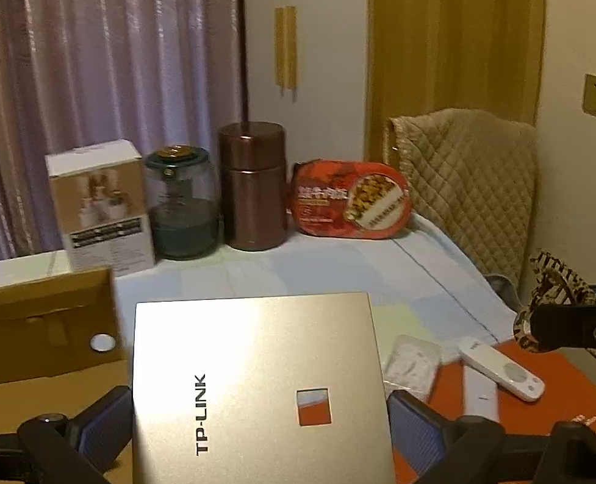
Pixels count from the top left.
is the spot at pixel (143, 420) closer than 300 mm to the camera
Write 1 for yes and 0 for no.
1

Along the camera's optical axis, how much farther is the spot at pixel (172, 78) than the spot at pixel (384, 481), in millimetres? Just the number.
1284

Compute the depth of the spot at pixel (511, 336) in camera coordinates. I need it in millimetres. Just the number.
554

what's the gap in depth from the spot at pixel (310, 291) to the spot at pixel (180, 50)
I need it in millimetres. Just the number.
742

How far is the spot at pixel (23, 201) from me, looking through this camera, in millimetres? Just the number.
1337

